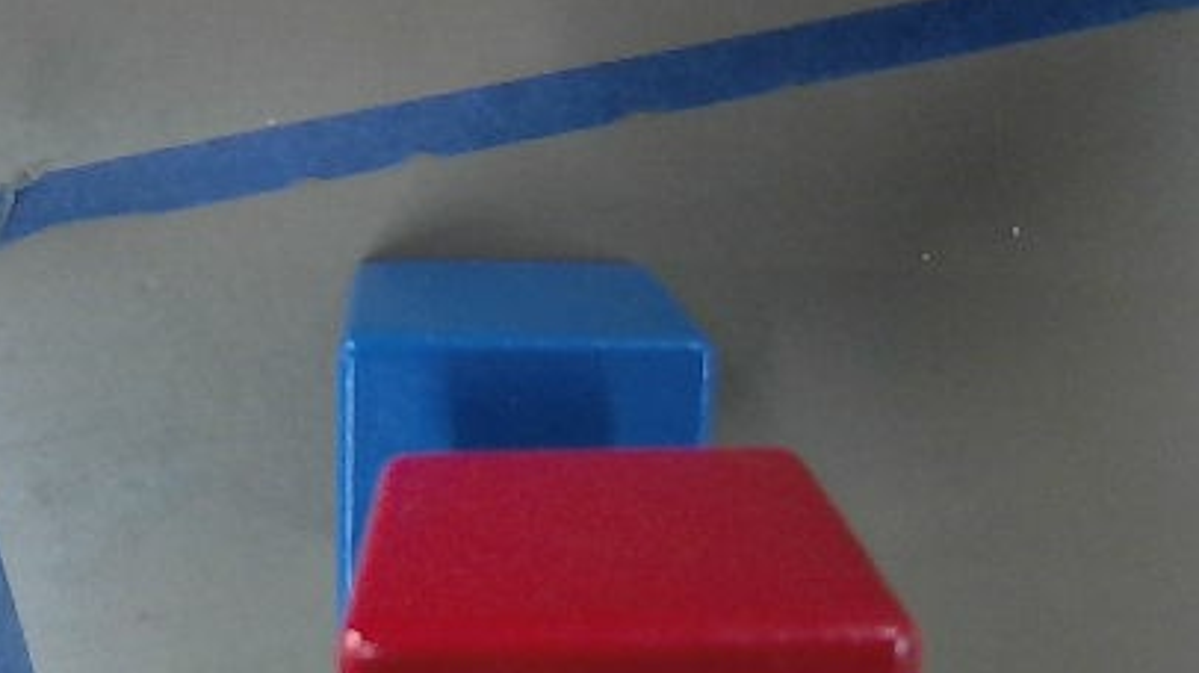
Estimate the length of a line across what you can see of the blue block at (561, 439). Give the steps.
True size ≈ 4.9 cm
Edge pixels: (335, 439), (707, 439)
Size in pixels = 707 - 335 = 372 px
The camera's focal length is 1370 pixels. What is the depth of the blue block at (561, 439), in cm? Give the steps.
Distance from the camera = focal length * true size / size in pixels = 1370 * 4.9 / 372 = 18.0 cm
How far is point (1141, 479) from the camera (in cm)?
24.2
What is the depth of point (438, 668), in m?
0.125
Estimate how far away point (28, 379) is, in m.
0.225
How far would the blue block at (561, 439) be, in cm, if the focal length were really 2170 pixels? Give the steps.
Distance from the camera = focal length * true size / size in pixels = 2170 * 4.9 / 372 = 28.6 cm
